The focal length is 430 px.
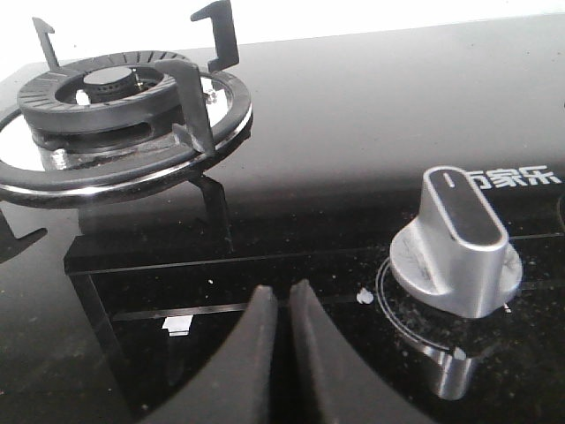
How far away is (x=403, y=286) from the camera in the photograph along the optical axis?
154 millimetres

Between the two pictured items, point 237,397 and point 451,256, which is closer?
point 237,397

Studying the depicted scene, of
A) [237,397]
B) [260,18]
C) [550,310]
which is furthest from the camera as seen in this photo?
[260,18]

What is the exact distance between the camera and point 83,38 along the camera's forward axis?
0.554m

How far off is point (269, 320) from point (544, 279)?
131 mm

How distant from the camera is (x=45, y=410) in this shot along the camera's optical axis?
141 mm

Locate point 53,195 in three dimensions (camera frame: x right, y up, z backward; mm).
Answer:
(-136, -2, -258)

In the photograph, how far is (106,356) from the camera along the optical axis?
0.157 metres

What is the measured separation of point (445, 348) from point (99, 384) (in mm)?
116

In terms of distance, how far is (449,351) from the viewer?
0.143 metres

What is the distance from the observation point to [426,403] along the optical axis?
0.129m

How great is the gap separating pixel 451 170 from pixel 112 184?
0.189 metres

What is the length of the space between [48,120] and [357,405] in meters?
0.287

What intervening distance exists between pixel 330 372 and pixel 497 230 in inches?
3.44

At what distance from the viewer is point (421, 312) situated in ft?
0.512

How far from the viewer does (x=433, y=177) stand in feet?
0.512

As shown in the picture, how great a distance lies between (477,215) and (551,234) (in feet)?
0.252

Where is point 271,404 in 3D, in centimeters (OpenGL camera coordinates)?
(-0.2, -3.7, -7.5)

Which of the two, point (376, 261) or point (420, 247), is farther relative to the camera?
point (376, 261)

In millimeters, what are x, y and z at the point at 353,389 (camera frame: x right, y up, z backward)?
(10, -28, -62)

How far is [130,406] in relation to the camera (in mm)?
137

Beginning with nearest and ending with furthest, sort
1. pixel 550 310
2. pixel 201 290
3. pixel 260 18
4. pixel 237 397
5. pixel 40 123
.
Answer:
pixel 237 397 → pixel 550 310 → pixel 201 290 → pixel 40 123 → pixel 260 18

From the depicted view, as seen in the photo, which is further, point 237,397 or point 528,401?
point 528,401
